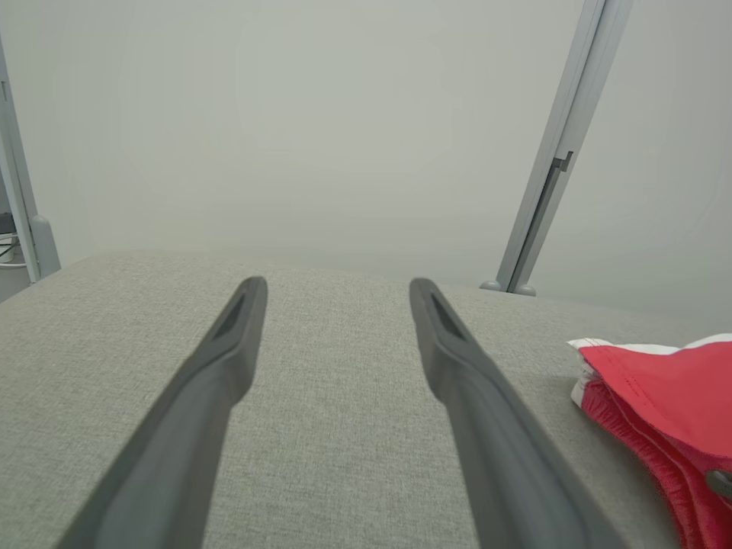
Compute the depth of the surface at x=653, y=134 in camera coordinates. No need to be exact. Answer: I'd estimate 0.63 m.
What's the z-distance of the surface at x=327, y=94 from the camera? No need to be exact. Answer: About 0.63 m.
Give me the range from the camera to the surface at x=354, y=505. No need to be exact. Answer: The depth is 0.20 m.
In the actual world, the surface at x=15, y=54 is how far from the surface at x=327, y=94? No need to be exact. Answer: Estimated: 0.60 m.
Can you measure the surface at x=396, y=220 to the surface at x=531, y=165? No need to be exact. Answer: That's roughly 0.26 m.
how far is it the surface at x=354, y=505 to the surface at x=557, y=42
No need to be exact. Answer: About 0.68 m.
